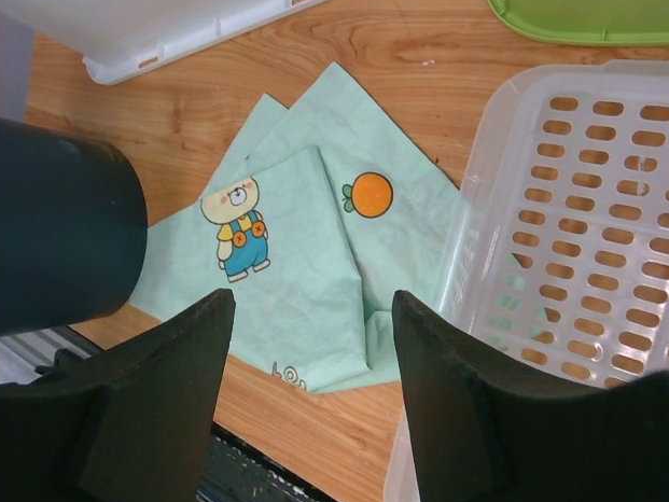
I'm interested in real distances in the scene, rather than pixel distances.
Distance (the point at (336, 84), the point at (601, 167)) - 23 cm
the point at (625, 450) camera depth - 4 cm
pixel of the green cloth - (301, 260)
